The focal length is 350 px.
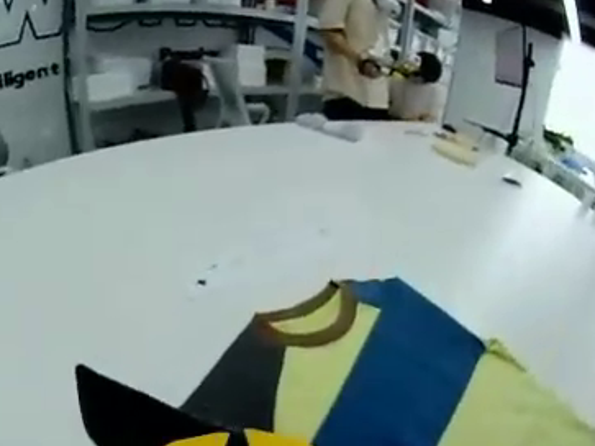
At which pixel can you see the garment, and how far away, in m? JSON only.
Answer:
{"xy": [425, 427], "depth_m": 0.268}

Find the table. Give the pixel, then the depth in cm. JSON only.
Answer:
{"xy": [113, 263], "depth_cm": 40.0}

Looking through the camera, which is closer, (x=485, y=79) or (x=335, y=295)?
(x=335, y=295)

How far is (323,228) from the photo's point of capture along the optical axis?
1.833 ft

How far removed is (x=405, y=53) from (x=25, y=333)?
375.1 centimetres

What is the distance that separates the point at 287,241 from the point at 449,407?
316mm

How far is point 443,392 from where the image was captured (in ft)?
1.00

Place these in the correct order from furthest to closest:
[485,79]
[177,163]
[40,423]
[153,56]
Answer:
[485,79] → [153,56] → [177,163] → [40,423]

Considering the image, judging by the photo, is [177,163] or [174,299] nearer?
[174,299]

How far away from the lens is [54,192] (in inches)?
21.67

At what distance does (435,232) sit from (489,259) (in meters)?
0.12

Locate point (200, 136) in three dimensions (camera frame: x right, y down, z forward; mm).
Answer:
(-257, -243, 917)

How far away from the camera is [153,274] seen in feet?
1.29

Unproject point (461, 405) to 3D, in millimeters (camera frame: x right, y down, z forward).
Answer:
(179, 176, 296)

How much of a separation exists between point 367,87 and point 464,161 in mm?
548

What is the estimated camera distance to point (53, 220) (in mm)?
466

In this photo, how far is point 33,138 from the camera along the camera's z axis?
1784 mm

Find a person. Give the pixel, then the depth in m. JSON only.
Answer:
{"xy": [359, 41], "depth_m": 1.363}

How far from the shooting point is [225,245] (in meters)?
0.47

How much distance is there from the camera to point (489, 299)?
47.2 centimetres
